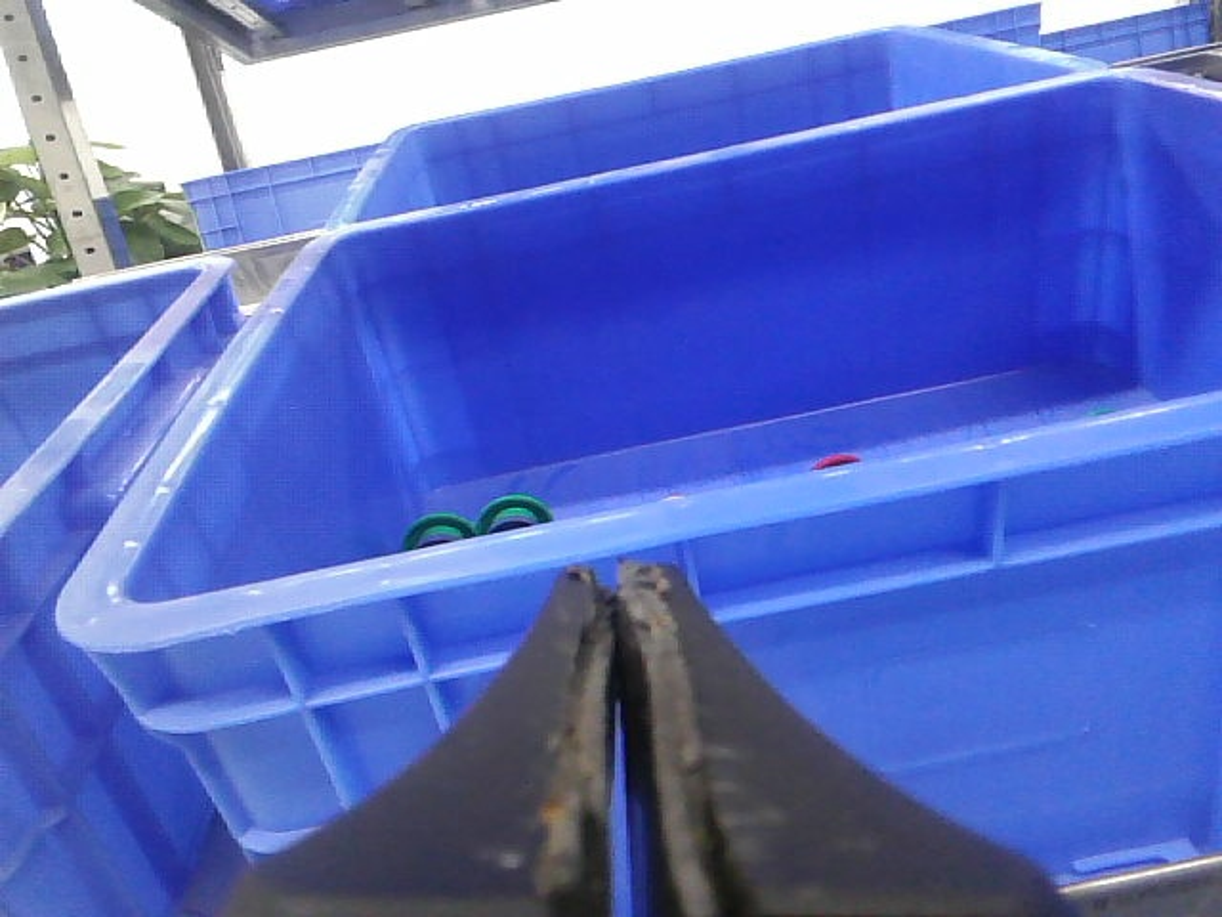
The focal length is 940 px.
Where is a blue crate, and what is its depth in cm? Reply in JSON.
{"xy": [485, 153], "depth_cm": 76.8}
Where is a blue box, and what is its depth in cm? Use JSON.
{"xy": [1169, 29], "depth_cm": 166.3}
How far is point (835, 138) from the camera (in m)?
0.473
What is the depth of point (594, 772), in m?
0.067
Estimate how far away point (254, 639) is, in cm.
20.8
